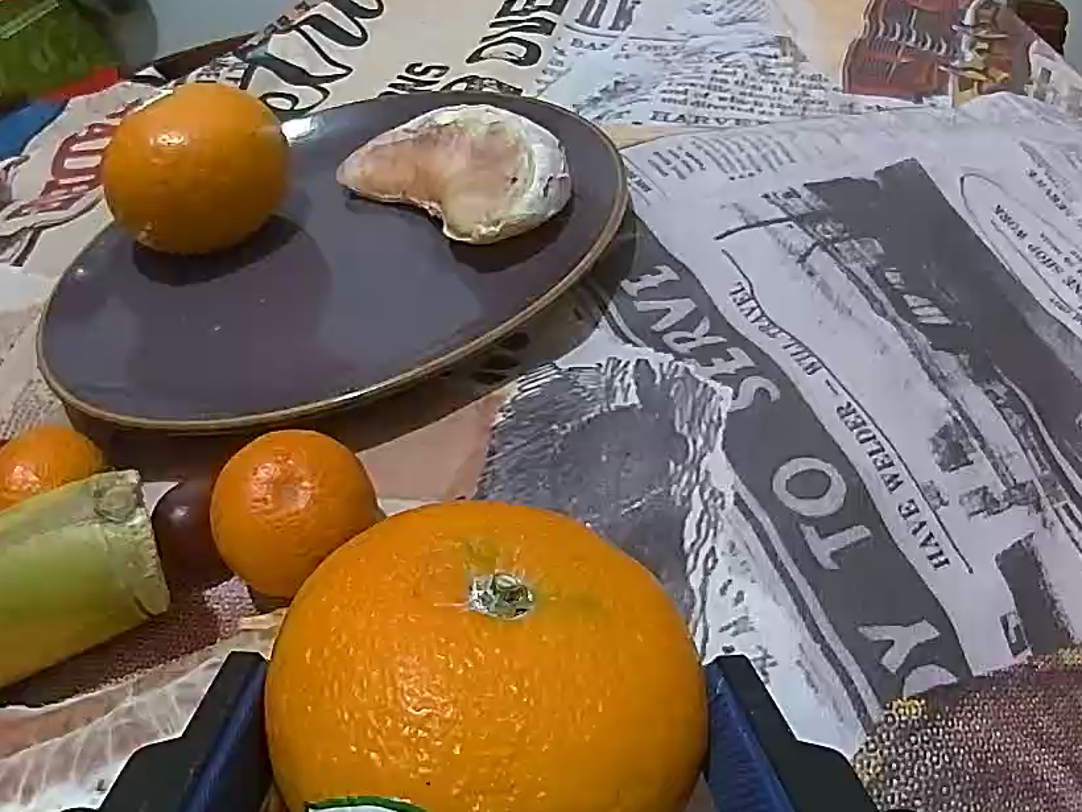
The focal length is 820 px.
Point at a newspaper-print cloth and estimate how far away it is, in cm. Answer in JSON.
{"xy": [966, 336], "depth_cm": 19.4}
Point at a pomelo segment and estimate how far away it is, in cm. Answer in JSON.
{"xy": [458, 170], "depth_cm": 24.8}
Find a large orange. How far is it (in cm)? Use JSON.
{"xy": [487, 707], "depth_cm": 9.3}
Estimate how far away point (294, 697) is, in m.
0.101
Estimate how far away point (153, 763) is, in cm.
8.7
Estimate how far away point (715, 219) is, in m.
0.232
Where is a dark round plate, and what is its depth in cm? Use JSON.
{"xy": [294, 336], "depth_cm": 23.3}
